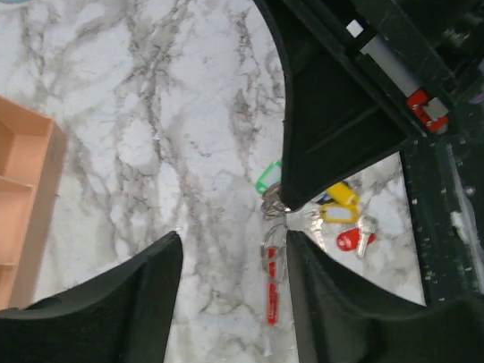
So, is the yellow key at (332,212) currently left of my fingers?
no
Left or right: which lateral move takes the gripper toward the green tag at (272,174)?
right
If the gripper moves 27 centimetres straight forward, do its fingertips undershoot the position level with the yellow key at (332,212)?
no
